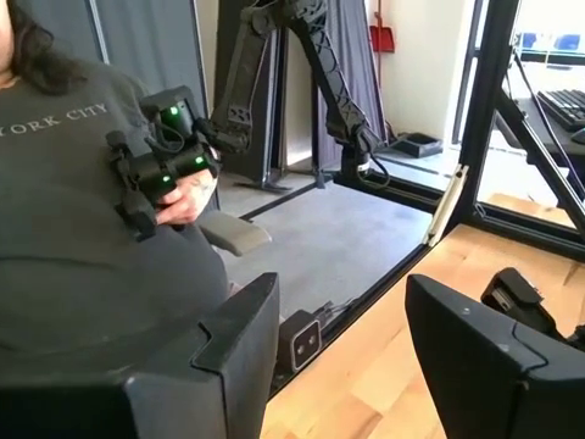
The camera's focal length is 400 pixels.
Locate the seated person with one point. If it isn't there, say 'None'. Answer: (26, 183)
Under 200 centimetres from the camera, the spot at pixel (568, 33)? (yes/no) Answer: no
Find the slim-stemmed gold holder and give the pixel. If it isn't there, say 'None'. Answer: None
